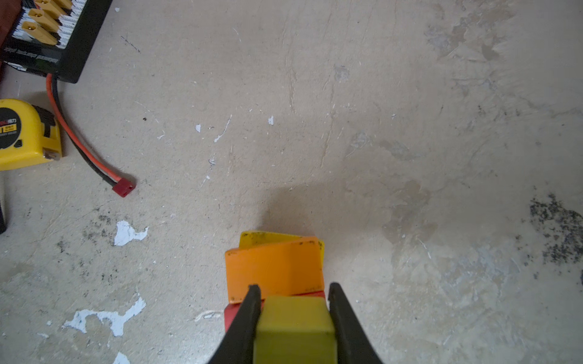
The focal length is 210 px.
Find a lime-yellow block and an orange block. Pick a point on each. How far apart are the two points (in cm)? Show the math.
Lime-yellow block: pixel (294, 334), depth ~ 7.3 cm
Orange block: pixel (282, 267), depth ~ 12.3 cm
Offset in the image plane ~ 0.7 cm
Depth offset = 12.3 - 7.3 = 5.0 cm
Straight-line distance = sqrt(offset in the image plane**2 + depth offset**2) = sqrt(0.7**2 + 5.0**2) = 5.0 cm
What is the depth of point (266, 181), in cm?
19.1
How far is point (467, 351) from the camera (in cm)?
16.6
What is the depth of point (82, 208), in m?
0.19
